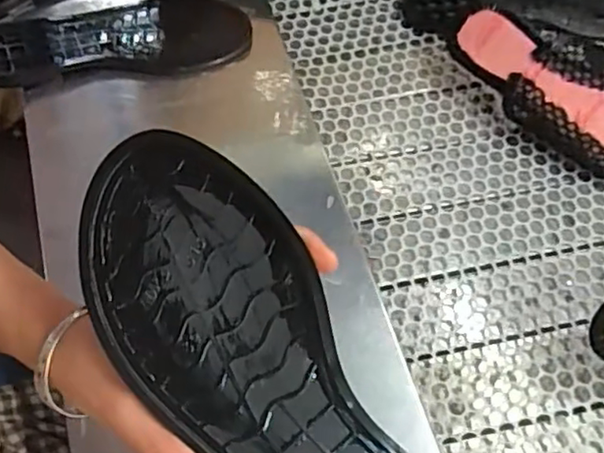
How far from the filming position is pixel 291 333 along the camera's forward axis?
0.269 metres

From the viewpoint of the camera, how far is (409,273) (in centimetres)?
52.6

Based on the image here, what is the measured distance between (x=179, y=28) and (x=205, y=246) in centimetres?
42.2

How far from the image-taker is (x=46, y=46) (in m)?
0.594

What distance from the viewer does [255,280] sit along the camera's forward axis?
0.269 metres

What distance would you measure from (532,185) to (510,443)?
0.240m

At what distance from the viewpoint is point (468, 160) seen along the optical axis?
0.603 metres

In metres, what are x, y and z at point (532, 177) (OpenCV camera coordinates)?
(0.203, -0.038, 0.594)

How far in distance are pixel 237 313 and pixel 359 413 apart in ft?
0.223

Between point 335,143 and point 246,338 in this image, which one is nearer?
point 246,338

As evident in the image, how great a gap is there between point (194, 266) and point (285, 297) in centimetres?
4.1

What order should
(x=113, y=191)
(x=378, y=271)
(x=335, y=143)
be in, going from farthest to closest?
(x=335, y=143)
(x=378, y=271)
(x=113, y=191)

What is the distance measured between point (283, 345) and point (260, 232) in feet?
0.164

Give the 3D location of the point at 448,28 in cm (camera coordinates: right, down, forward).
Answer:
(14.2, -19.1, 68.2)

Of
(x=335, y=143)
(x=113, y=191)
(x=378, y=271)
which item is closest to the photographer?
(x=113, y=191)

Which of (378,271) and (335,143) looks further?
(335,143)

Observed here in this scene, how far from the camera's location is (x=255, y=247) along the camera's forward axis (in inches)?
10.61

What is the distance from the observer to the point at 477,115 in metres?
0.636

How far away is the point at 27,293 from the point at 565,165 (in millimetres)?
481

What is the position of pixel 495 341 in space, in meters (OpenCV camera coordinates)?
(0.150, 0.094, 0.499)

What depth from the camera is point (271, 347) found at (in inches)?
10.52

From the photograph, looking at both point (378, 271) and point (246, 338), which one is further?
point (378, 271)

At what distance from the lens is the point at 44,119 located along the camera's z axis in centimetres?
56.2
